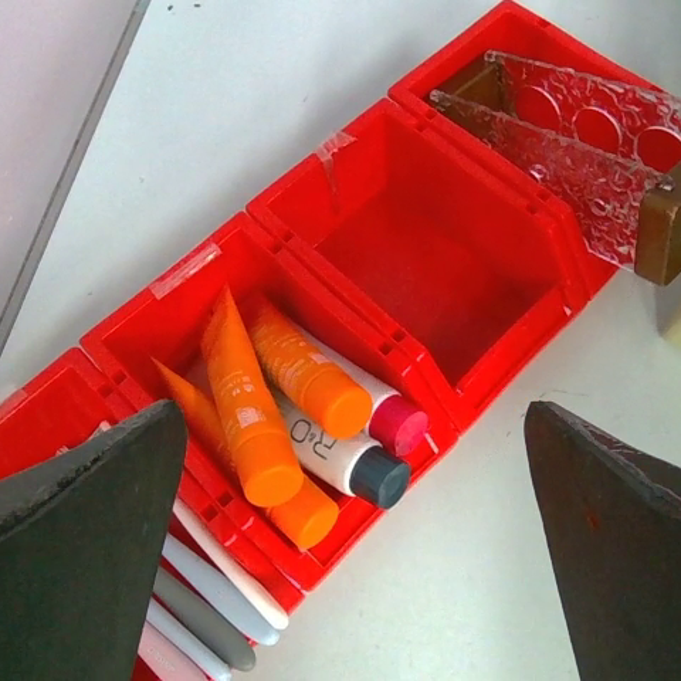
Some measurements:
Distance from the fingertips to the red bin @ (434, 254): 11.8 inches.
